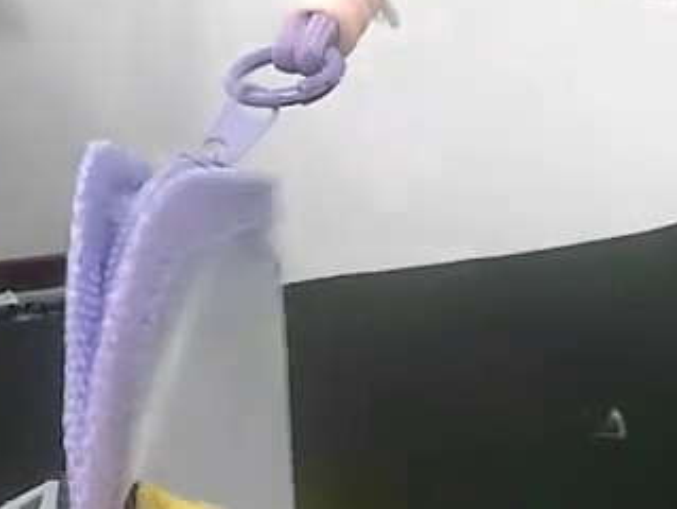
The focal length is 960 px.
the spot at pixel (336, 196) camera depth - 57.2 inches
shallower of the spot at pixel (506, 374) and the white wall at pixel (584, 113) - the spot at pixel (506, 374)
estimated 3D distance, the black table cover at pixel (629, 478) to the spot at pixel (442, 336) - 5.4 inches
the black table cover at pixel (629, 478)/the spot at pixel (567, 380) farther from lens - the spot at pixel (567, 380)
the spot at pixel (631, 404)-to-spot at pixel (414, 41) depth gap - 27.4 inches
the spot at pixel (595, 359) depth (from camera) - 23.0 inches
